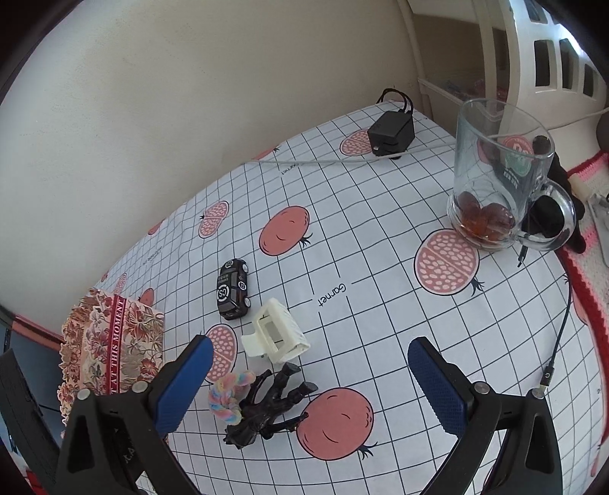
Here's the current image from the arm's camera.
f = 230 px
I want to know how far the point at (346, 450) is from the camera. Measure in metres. 0.152
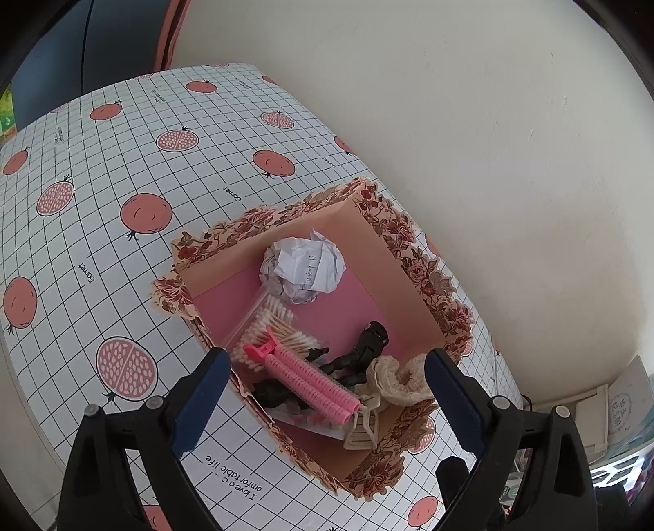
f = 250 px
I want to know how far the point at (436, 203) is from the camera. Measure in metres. 0.507
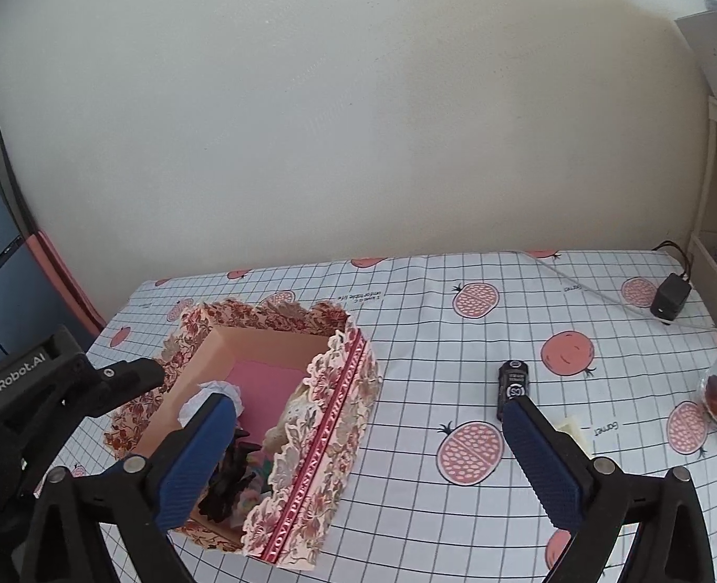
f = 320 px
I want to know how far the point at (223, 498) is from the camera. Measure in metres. 0.236
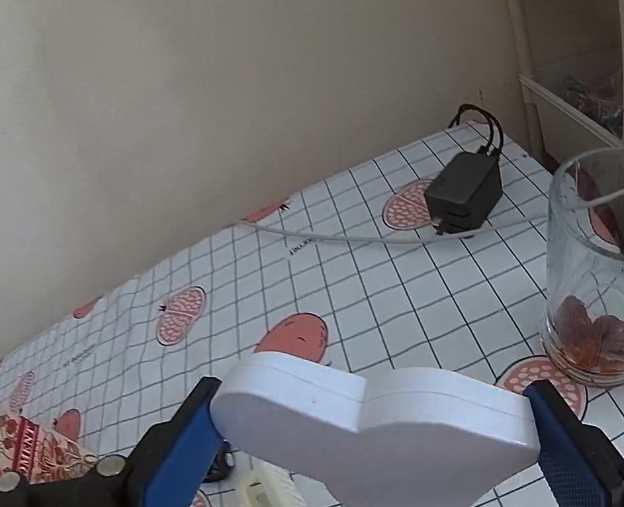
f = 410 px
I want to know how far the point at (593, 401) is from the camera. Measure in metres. 0.186
